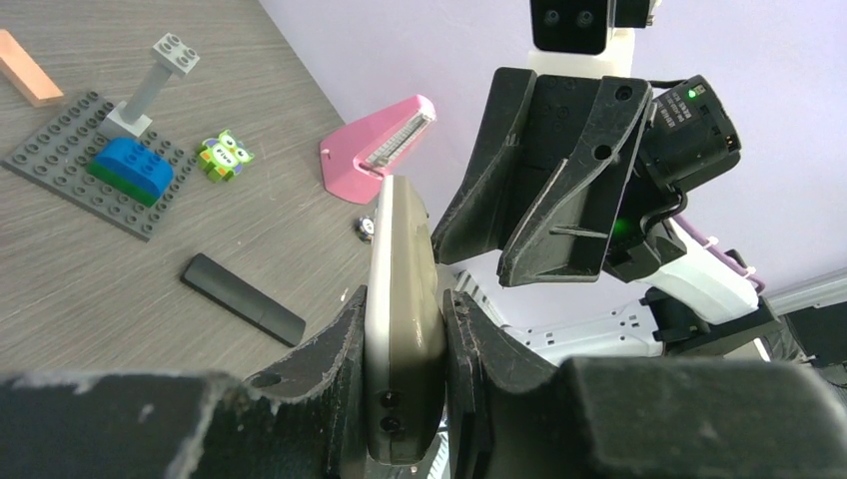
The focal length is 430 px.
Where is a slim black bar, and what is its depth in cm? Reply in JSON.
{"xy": [207, 276], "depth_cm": 46.1}
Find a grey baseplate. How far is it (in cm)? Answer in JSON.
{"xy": [48, 160], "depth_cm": 39.2}
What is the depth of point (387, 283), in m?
0.118
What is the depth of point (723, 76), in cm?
64.0
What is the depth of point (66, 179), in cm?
39.6
